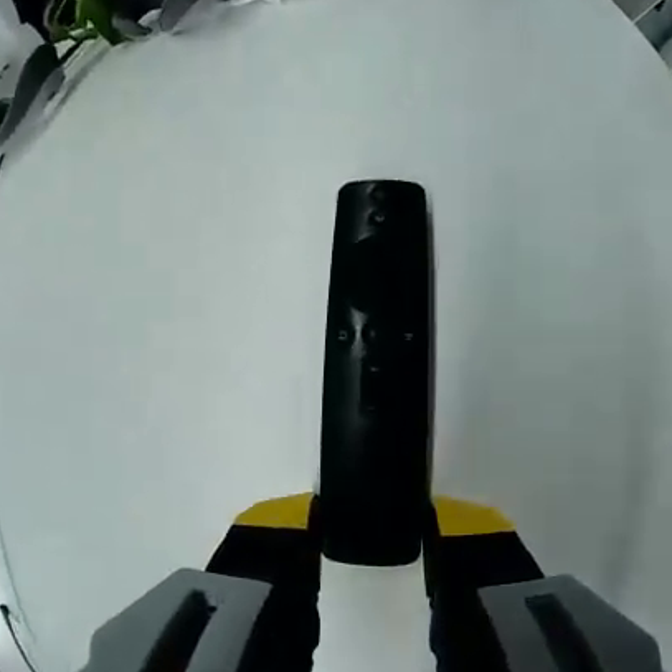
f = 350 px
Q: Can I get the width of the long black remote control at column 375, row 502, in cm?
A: 3.7 centimeters
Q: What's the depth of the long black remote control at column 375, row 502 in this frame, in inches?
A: 4.1 inches
